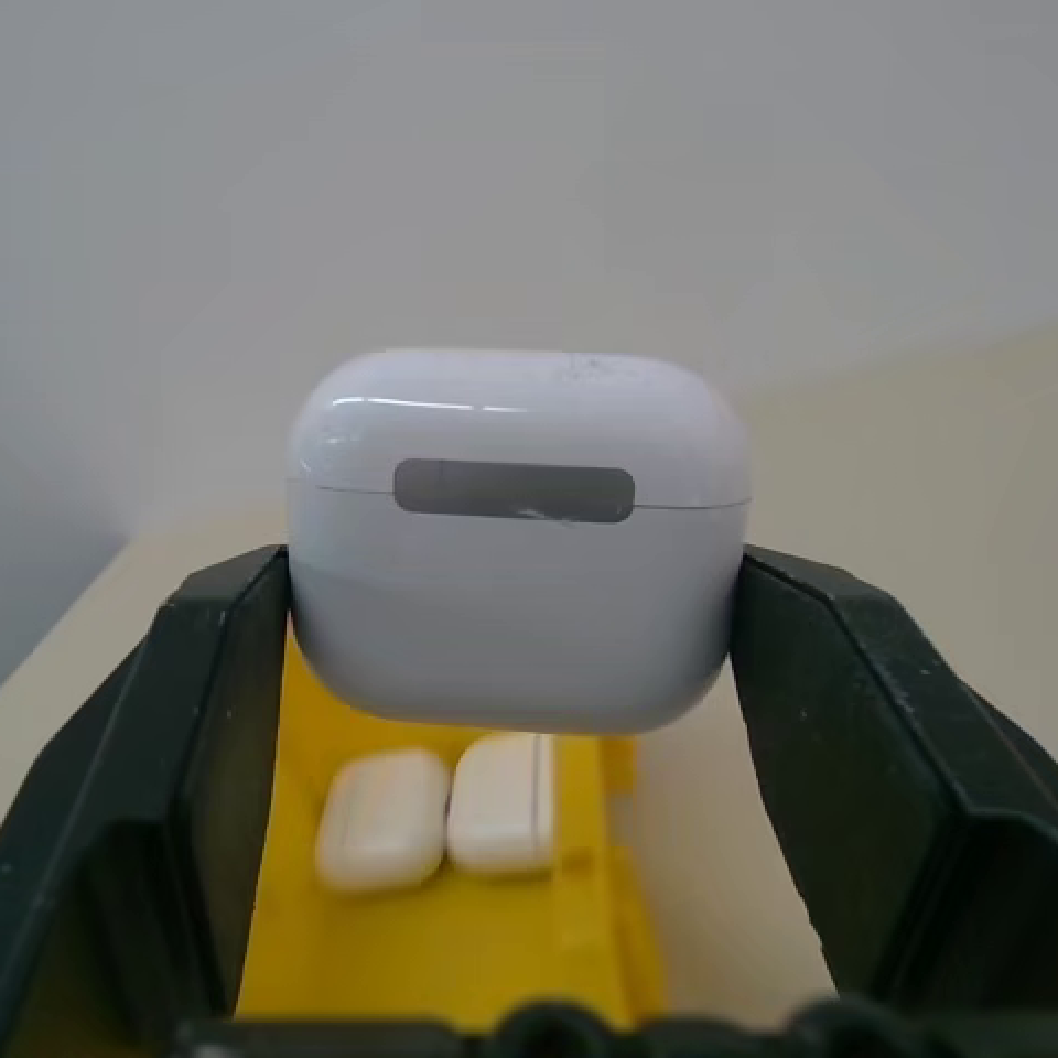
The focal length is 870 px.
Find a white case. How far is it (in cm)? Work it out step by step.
Position in the image: (516, 523)
Opposite edges: (290, 534), (741, 547)
Span in pixels = sqrt((741 - 290)**2 + (547 - 534)**2) = 451 px
Physical span ~ 4.7 cm
Distance = focal length * physical span / span in pixels = 870 * 4.7 / 451 = 9.1 cm
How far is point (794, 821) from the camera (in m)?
0.08
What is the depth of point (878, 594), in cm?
7.6
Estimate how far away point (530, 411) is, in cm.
8.7
